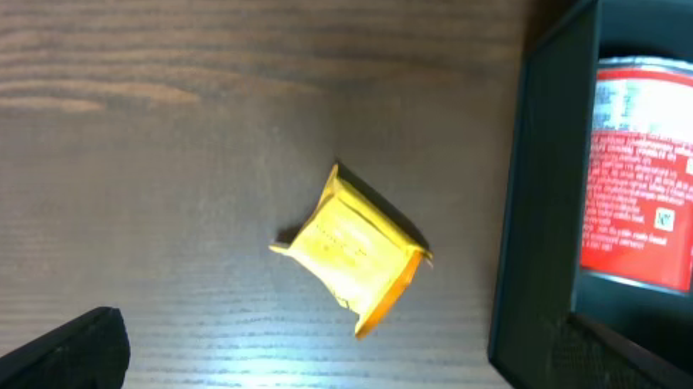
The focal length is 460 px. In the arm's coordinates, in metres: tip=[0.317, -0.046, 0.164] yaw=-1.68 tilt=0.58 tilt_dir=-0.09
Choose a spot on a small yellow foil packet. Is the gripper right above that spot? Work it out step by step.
Small yellow foil packet: at (352, 247)
Spot straight below the gripper: (337, 271)
Gap right in the image ≈ 0.008 m
Gap up in the image ≈ 0.013 m
Image right, in the arm's axes = (cos(yaw), sin(yaw)) = (cos(-1.68), sin(-1.68)) = (-0.109, -0.994)
Image up, in the arm's axes = (-sin(yaw), cos(yaw)) = (0.994, -0.109)
Move = gap right · image right + gap up · image up = 0.008 · (-0.109, -0.994) + 0.013 · (0.994, -0.109) = (0.012, -0.009) m
Goal = tip + move = (0.317, -0.046) + (0.012, -0.009) = (0.329, -0.055) m
Distance to move = √(0.012² + (-0.009)²) = 0.015 m
Lined up (within 0.02 m)? 0.015 < 0.02, so yes
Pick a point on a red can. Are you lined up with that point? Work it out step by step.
Red can: at (655, 92)
Spot straight below the gripper: (337, 271)
Gap right in the image ≈ 0.142 m
Gap up in the image ≈ 0.084 m
Image right, in the arm's axes = (cos(yaw), sin(yaw)) = (cos(-1.68), sin(-1.68)) = (-0.109, -0.994)
Image up, in the arm's axes = (-sin(yaw), cos(yaw)) = (0.994, -0.109)
Move = gap right · image right + gap up · image up = 0.142 · (-0.109, -0.994) + 0.084 · (0.994, -0.109) = (0.068, -0.150) m
Goal = tip + move = (0.317, -0.046) + (0.068, -0.150) = (0.385, -0.196) m
Distance to move = √(0.068² + (-0.150)²) = 0.165 m
Lined up (within 0.02 m)? 0.165 ≥ 0.02, so no
